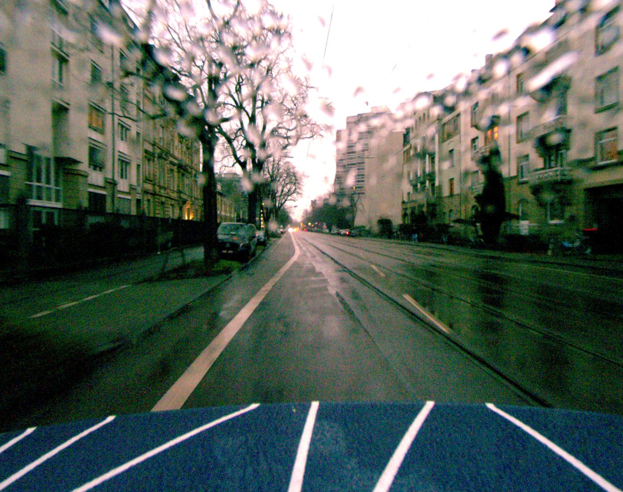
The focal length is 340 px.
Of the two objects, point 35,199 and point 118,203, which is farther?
point 118,203

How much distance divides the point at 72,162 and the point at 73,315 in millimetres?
18053

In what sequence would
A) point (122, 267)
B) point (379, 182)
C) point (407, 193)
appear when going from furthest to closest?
point (379, 182) > point (407, 193) > point (122, 267)

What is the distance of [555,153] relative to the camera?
23977mm

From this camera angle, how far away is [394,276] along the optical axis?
36.6 ft

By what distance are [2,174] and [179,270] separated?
33.5ft

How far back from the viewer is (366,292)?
8.49 m

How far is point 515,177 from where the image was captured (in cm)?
2851

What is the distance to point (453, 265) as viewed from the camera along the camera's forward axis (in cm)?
1436

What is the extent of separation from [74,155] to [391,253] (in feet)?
64.0

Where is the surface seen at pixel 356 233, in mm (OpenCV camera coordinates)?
(7974, -2277, 59428)

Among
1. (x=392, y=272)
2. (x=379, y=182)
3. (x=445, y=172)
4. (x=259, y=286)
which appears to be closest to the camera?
(x=259, y=286)

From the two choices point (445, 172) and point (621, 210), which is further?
point (445, 172)

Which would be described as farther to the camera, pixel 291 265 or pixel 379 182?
pixel 379 182

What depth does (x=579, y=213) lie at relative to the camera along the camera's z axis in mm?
21897

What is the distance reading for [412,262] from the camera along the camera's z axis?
15420 mm

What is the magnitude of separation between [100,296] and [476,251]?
69.5 ft

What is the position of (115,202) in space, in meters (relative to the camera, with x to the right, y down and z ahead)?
(-14.29, -3.21, 24.96)

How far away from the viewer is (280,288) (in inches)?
370

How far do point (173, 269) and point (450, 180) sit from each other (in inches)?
1439

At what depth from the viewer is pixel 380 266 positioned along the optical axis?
13662mm

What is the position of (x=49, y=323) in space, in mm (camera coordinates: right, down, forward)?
(-4487, 1326, 5977)

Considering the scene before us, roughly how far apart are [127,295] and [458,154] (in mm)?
38607
